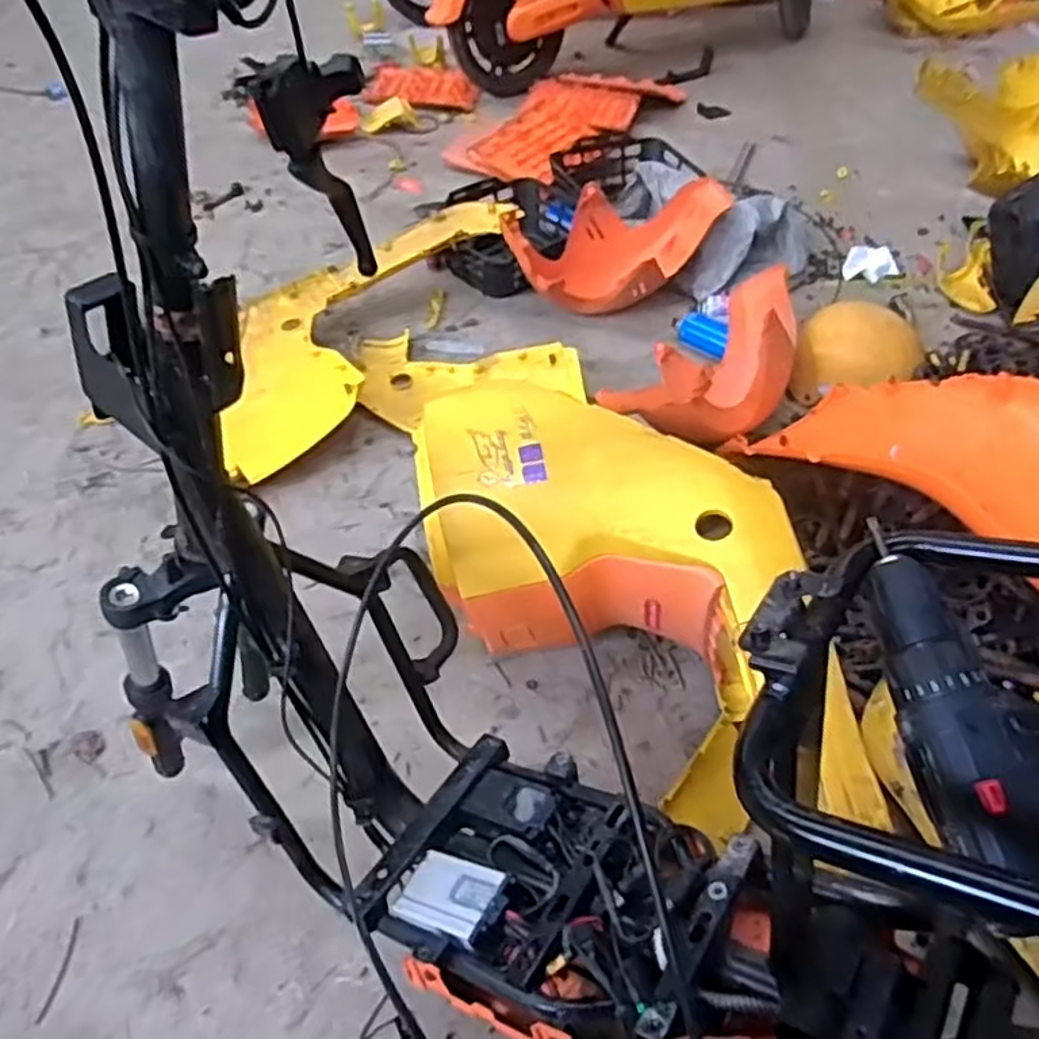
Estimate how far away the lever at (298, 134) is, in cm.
50.1
